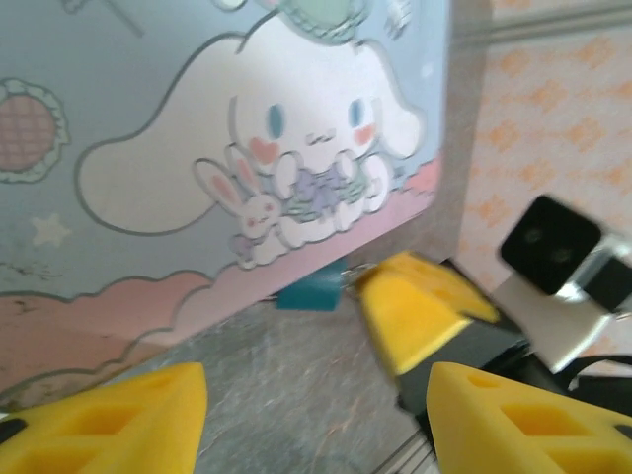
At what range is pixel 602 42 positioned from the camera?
650 millimetres

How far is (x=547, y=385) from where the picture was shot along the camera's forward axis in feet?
0.549

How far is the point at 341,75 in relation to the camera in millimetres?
110

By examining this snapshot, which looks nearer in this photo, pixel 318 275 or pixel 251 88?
pixel 251 88

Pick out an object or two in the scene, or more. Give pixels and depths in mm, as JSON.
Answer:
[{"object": "tiny teal padlock", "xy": [311, 292], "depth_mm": 143}]

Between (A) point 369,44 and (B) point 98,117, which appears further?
(A) point 369,44

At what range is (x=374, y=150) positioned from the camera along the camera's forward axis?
131mm

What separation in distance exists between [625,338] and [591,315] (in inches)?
20.98

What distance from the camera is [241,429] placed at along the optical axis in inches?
9.10

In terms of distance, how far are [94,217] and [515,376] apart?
0.176 m

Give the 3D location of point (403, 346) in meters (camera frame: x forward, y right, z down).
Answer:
(0.147, 0.035, 0.041)

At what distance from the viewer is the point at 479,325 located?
149mm

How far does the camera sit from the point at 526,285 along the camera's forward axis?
203 millimetres

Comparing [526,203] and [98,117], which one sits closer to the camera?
[98,117]

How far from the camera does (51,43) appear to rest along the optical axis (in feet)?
0.201

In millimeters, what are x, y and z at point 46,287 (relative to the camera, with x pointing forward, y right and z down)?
(67, -46, 9)

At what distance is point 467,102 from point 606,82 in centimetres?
26.2

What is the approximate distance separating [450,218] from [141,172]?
1.865 ft
